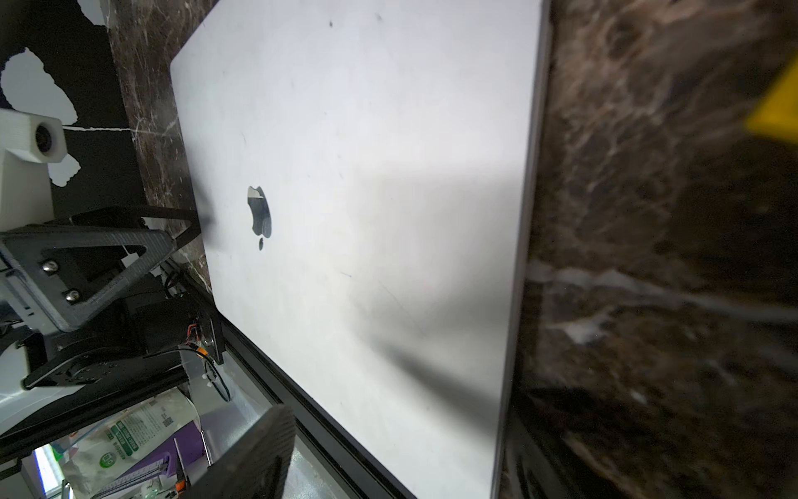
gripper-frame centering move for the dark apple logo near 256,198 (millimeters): left by 86; up by 41
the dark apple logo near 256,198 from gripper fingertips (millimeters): 141
